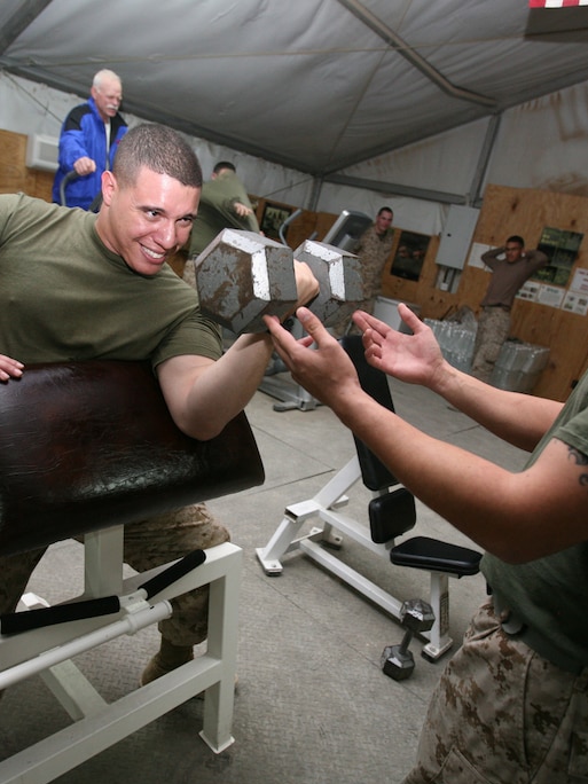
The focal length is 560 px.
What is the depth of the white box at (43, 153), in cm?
489.5
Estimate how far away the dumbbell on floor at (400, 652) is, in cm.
193.8
